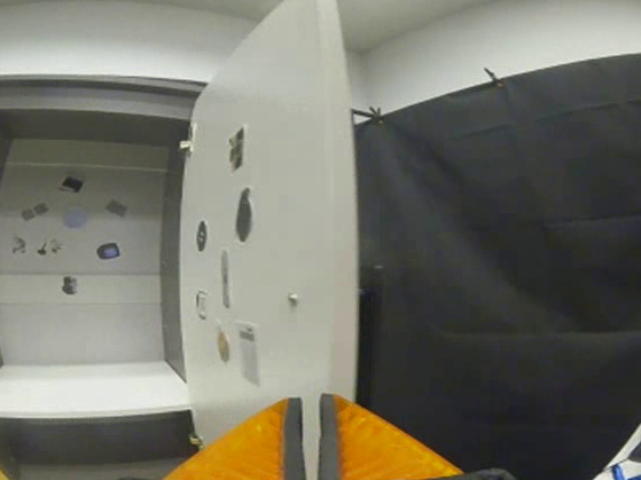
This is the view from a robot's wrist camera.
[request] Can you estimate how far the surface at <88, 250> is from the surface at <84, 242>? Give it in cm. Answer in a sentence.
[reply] Taking depth into account, the surface at <84, 242> and the surface at <88, 250> are 2.2 cm apart.
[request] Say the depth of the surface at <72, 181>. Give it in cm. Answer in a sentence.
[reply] The depth of the surface at <72, 181> is 65.8 cm.
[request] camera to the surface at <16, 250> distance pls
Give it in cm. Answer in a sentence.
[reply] The estimated depth of the surface at <16, 250> from the camera is 56.9 cm.
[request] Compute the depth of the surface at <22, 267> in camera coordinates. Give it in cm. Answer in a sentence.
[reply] The surface at <22, 267> is at a depth of 57.2 cm.
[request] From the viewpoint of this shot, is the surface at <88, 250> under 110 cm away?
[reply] yes
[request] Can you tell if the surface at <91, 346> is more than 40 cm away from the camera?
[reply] yes
